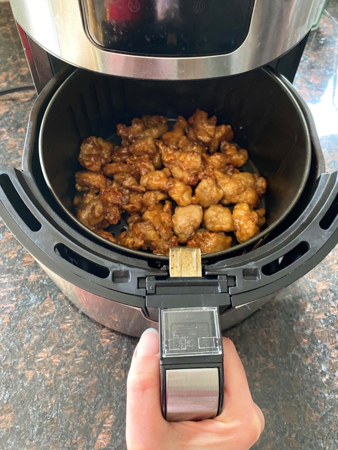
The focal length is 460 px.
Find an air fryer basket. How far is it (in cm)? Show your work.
Location: (219, 98)
Opposite edges: (43, 120), (309, 140)
Apparent size = √((309 - 43)² + (140 - 120)²) = 267 px
Actual size ≈ 22.0 cm
Depth = focal length · actual size / apparent size = 460 · 22.0 / 267 = 37.9 cm
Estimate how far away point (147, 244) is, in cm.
36.5
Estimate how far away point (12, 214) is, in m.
0.275
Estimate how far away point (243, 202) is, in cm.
38.3
